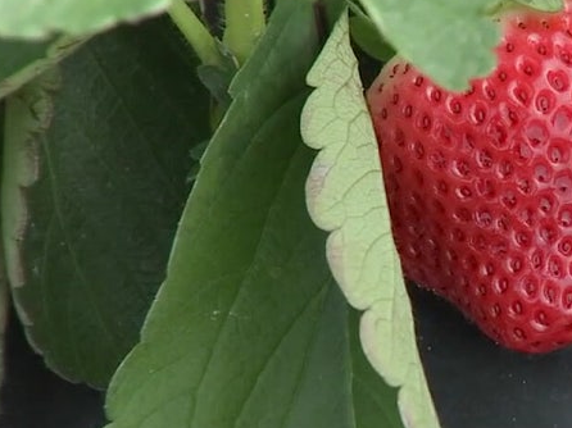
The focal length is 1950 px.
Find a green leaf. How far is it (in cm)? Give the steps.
Position in the image: (99, 191)
Edges: (63, 376), (132, 27)
Size in pixels = sqrt((132 - 63)^2 + (376 - 27)^2) = 356 px
Real size: about 4.7 cm
Distance = focal length * real size / size in pixels = 1950 * 4.7 / 356 = 25.7 cm
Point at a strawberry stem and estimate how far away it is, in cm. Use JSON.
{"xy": [245, 10], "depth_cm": 23.2}
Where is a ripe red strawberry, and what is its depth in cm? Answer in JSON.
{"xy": [535, 171], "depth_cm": 23.4}
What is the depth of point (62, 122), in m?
0.255
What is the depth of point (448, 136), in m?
0.235
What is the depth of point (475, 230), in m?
0.239
